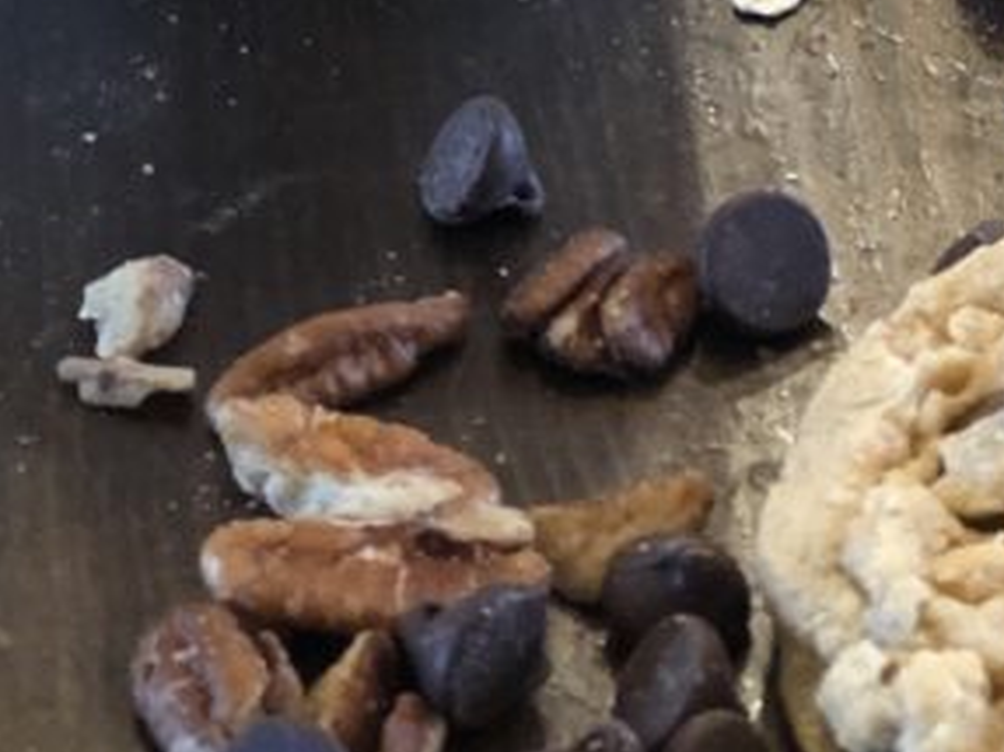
<question>How long is the pecan half at (351, 571), measured along its longest visible side?</question>
<answer>Approx. 2.4 cm</answer>
